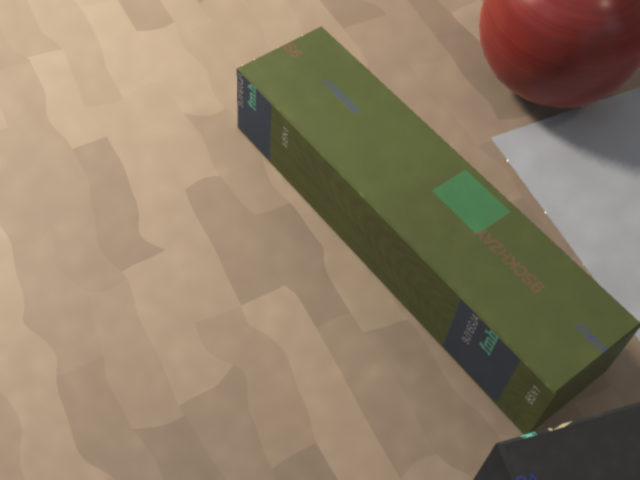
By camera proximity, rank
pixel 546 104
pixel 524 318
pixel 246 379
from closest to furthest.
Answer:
pixel 524 318 → pixel 246 379 → pixel 546 104

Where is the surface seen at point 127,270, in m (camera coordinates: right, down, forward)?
(-0.075, 0.012, 0.345)

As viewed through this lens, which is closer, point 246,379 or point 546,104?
point 246,379

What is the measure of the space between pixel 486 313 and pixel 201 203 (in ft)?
0.428

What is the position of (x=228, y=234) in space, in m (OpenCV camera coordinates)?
(-0.037, -0.002, 0.357)

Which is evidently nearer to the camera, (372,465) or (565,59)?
(372,465)

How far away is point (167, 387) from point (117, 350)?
0.024 meters

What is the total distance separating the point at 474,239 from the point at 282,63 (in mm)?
110

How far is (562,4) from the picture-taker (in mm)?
354

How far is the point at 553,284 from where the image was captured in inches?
12.16

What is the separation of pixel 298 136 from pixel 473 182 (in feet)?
0.228

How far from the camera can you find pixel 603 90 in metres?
0.375

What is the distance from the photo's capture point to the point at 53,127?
0.383 metres

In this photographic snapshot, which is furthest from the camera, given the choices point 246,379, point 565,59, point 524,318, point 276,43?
point 276,43

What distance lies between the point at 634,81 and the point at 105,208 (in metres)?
0.254

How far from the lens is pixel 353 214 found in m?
0.339

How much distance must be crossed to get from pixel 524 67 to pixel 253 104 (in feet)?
0.377

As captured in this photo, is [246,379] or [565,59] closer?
[246,379]

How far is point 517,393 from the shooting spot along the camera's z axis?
30.5cm

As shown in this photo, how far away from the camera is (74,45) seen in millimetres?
411

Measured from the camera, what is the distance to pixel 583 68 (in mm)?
362

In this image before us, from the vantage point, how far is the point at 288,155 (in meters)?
0.360

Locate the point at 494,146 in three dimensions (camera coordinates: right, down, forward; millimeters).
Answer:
(78, -42, 393)
